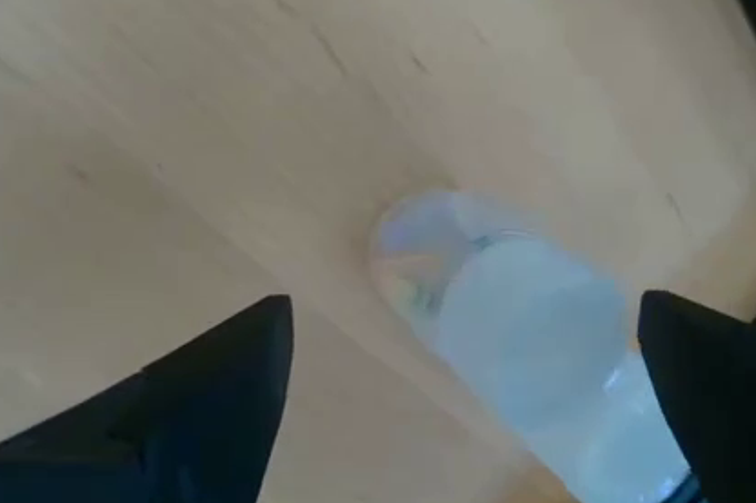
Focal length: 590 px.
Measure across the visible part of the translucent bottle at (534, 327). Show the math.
Actual size ≈ 8.8 cm
Opposite edges: (409, 199), (684, 479)
Size in pixels = √((684 - 409)² + (479 - 199)²) = 392 px
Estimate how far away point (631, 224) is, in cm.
18.2
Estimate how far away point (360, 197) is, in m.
0.147
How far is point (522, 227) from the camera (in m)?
0.167
